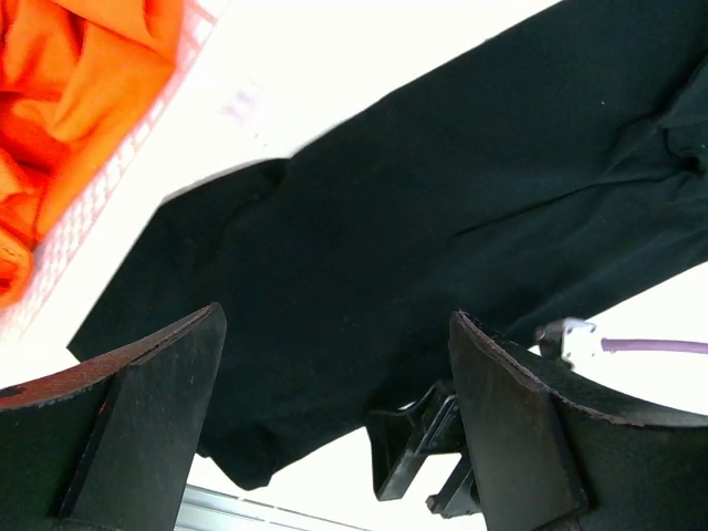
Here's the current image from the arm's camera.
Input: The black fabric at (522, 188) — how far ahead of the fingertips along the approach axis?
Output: 162 millimeters
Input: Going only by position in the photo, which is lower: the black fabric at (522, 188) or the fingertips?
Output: the fingertips
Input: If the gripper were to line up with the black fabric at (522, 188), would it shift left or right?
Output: right
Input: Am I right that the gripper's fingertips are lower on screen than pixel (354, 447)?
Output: no
